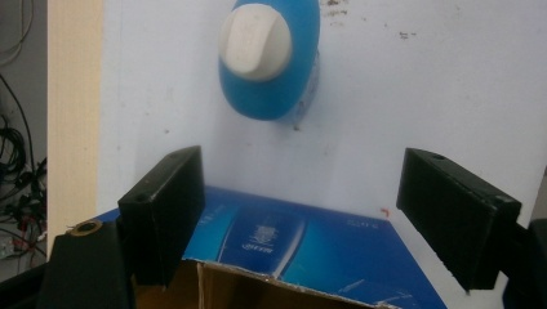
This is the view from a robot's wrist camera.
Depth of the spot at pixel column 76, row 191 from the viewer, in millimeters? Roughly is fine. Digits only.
388
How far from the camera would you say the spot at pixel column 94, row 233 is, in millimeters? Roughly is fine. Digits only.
65
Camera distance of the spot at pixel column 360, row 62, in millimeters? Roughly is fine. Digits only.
293
